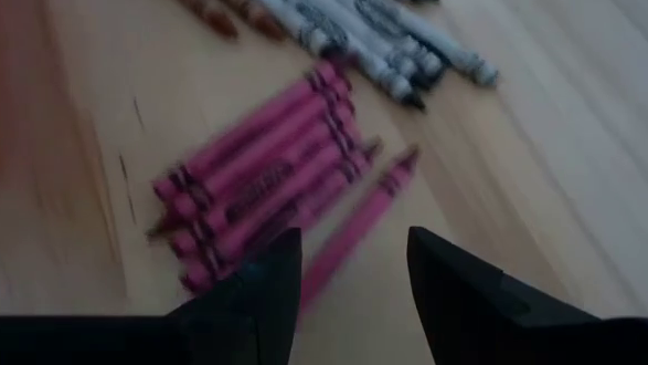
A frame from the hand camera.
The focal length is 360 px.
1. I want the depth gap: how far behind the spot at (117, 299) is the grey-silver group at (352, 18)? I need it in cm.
Looks like 4.0 cm.
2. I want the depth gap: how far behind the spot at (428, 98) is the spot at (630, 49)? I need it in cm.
Looks like 2.2 cm.
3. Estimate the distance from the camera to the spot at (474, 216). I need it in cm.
Estimated at 13.3 cm.
